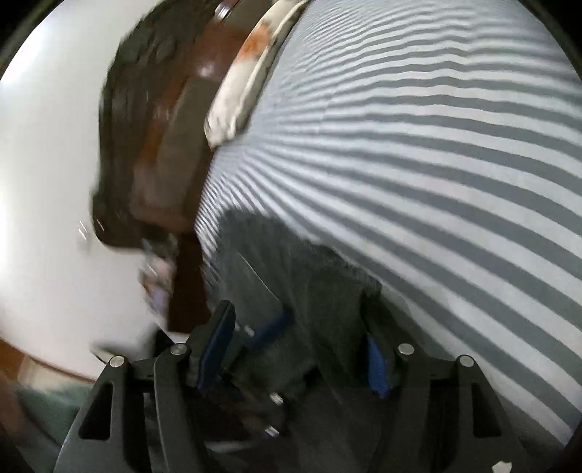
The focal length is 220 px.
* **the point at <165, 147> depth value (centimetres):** 84.2
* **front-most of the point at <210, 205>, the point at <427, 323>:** point at <427, 323>
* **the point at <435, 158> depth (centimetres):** 10.3
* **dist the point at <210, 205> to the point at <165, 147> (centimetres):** 47.0
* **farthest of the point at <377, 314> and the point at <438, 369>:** point at <377, 314>
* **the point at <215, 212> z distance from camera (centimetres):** 58.8
